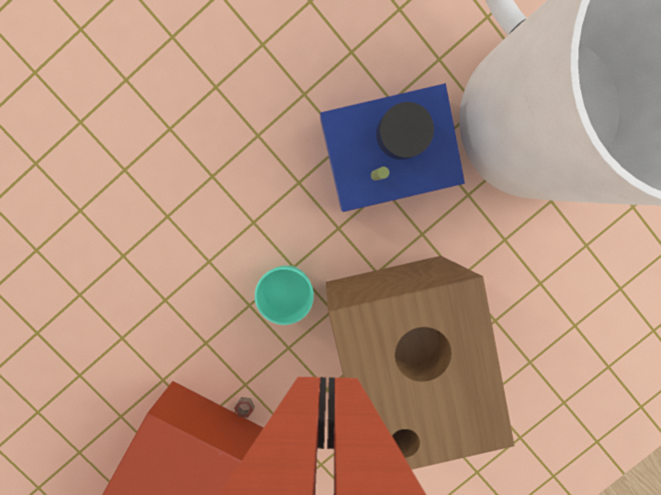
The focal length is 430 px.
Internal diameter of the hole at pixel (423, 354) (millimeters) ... 24 mm
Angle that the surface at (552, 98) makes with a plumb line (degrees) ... 0 degrees
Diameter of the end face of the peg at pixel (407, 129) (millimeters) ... 25 mm
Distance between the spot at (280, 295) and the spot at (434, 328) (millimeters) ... 91 mm
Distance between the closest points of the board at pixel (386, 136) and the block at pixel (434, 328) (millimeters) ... 37 mm
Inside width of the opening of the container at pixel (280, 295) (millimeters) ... 28 mm
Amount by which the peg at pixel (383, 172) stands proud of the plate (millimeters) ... 26 mm
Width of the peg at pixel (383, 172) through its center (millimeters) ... 5 mm
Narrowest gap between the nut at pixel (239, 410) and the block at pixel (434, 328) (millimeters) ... 56 mm
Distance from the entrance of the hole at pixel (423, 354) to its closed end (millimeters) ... 20 mm
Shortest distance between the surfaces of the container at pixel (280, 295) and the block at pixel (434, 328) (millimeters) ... 7 mm
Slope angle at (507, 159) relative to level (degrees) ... 89 degrees
